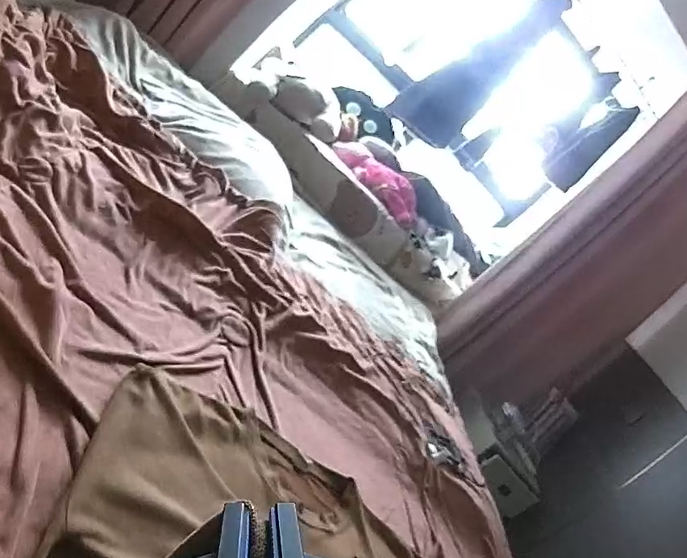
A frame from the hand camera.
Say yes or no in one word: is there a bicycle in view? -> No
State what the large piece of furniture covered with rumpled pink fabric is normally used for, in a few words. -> sleeping or resting
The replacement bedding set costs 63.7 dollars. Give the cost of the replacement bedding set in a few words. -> 63.7 dollars
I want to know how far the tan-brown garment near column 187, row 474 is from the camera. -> ~0.4 meters
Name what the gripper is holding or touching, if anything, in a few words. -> the brown garment
